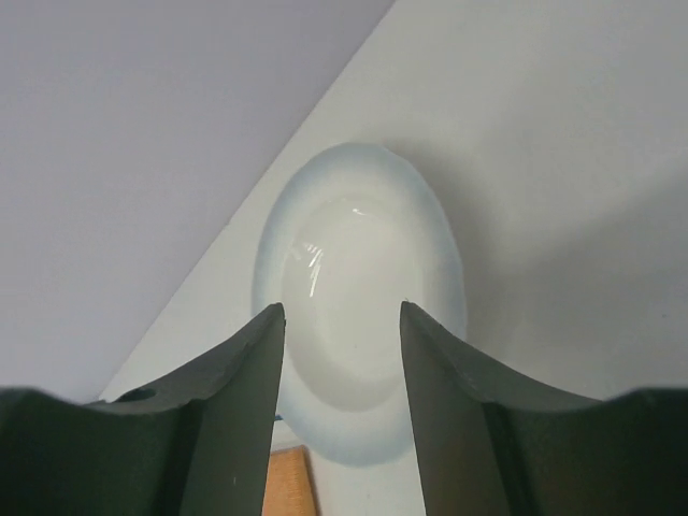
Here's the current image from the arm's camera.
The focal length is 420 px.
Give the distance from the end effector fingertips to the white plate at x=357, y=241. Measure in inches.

Approx. 6.2 in

